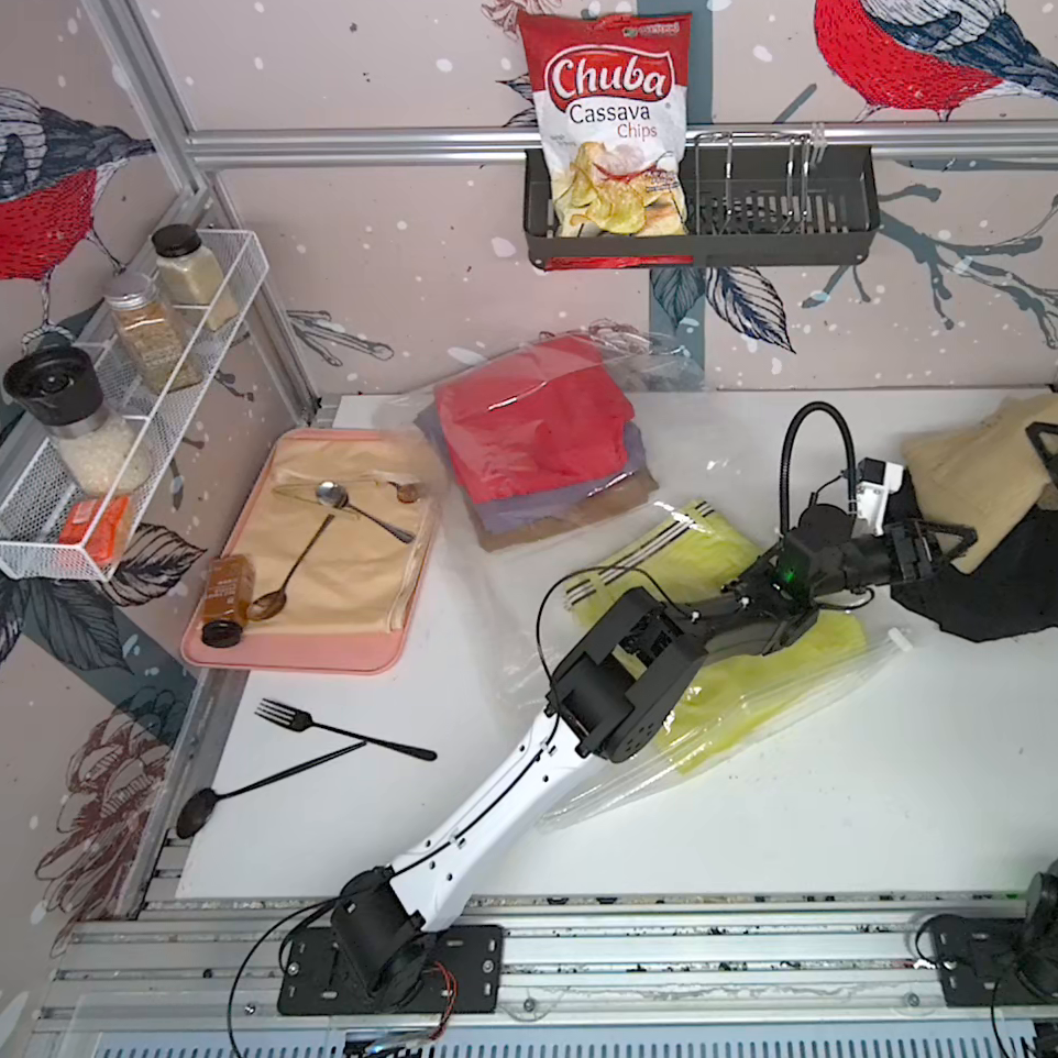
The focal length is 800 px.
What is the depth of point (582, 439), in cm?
105.3
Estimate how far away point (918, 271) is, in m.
1.14
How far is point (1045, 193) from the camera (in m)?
1.06
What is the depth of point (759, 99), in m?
0.95
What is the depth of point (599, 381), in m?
1.10
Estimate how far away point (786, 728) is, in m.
0.90
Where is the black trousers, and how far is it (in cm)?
(1046, 574), 95.6 cm
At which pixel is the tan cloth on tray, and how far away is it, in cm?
(341, 527), 107.8 cm
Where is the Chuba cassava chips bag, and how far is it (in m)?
(613, 120), 0.838 m
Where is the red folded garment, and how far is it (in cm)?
(544, 416), 107.6 cm
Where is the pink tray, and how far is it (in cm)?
(326, 569), 103.3 cm
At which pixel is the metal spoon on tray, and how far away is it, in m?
(339, 499), 1.095 m
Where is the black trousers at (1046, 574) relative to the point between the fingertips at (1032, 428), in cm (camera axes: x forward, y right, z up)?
6.4, 4.8, -17.2
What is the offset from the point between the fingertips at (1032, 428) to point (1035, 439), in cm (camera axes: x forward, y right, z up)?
-2.1, -0.7, -1.3
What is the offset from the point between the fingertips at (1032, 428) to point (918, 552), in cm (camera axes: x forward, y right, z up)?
-1.8, -13.2, -13.7
